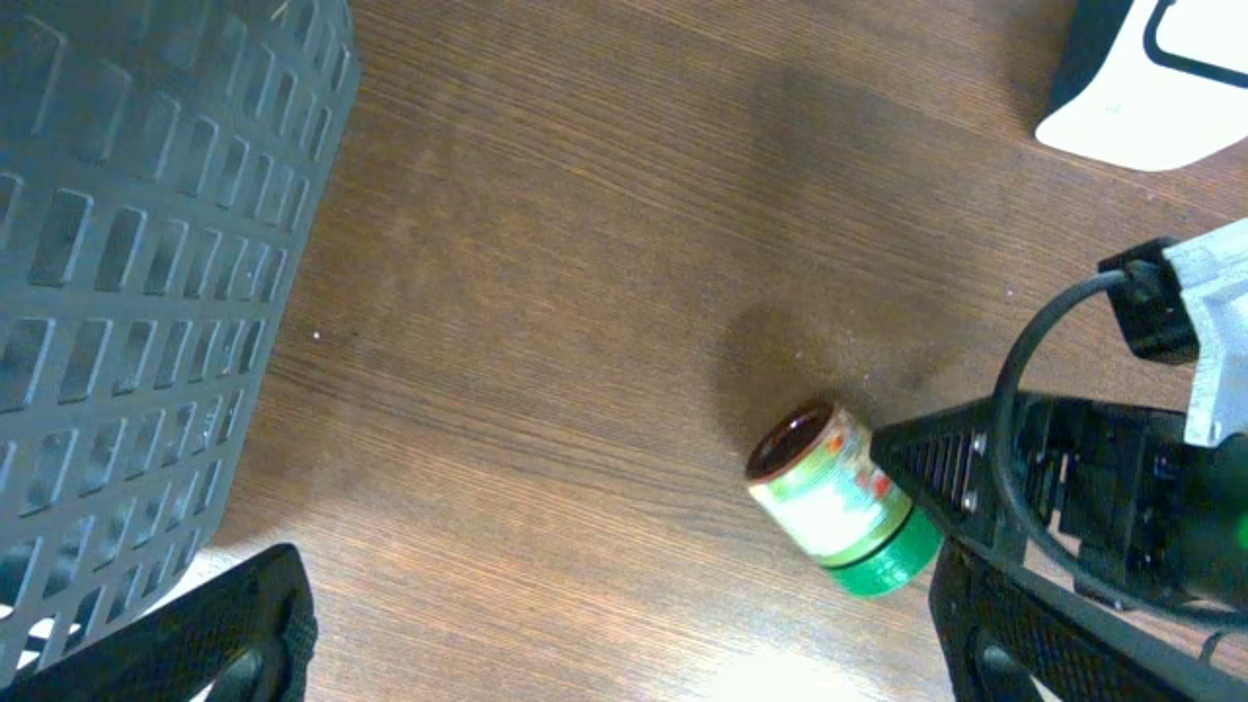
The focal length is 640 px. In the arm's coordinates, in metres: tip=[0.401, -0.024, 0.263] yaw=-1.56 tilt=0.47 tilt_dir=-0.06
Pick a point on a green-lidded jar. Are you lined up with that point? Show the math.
Green-lidded jar: pixel (821, 488)
Spot straight below the gripper: (606, 417)
Error right in the image ≈ 0.104 m
Error up in the image ≈ -0.029 m
Image right, in the arm's axes = (cos(yaw), sin(yaw)) = (cos(-1.56), sin(-1.56)) = (0.011, -1.000)
Image up, in the arm's axes = (-sin(yaw), cos(yaw)) = (1.000, 0.011)
Move = error right × image right + error up × image up = 0.104 × (0.011, -1.000) + (-0.029) × (1.000, 0.011) = (-0.028, -0.104) m
Goal = tip + move = (0.401, -0.024) + (-0.028, -0.104) = (0.373, -0.128) m
Length of the move = √((-0.028)² + (-0.104)²) = 0.108 m
Lined up (within 0.02 m)? 0.108 ≥ 0.02, so no
